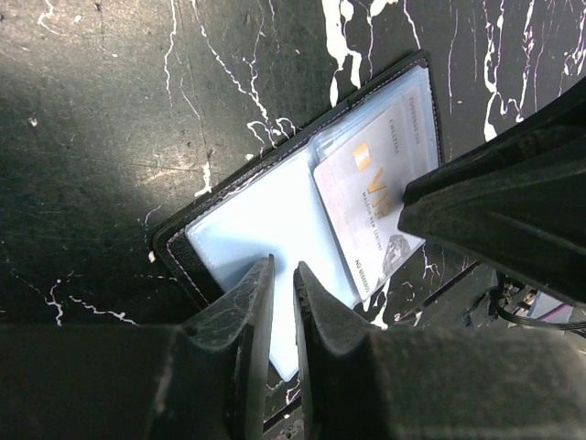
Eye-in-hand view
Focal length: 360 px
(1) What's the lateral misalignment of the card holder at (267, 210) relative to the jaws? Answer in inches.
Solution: left by 0.2
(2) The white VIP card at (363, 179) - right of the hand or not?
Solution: Yes.
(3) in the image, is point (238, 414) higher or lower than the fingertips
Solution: Lower.
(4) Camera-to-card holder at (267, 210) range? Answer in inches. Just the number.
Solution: 5.7
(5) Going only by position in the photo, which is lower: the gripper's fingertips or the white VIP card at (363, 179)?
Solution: The gripper's fingertips.
